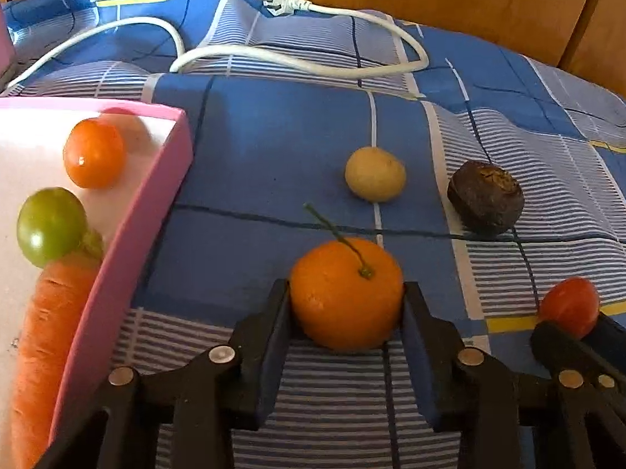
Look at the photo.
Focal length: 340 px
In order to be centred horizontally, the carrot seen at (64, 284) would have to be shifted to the right.
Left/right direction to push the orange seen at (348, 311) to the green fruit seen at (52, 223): left.
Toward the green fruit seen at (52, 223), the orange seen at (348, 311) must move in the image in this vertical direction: up.
